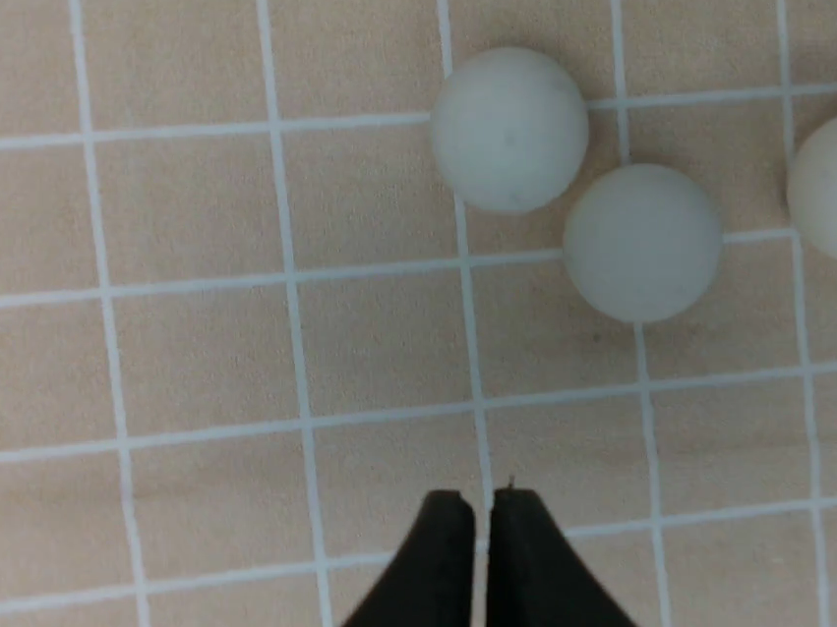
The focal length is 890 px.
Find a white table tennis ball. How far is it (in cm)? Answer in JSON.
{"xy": [510, 109], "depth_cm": 20.6}
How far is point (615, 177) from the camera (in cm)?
22.3
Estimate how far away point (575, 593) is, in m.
0.09
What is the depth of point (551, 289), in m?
0.25
